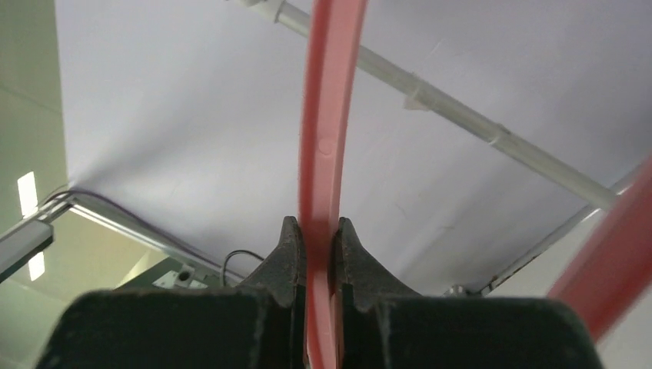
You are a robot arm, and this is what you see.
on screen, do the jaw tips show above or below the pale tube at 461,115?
Below
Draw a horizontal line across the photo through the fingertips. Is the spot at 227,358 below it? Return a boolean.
True
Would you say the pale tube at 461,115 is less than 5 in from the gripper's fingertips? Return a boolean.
False
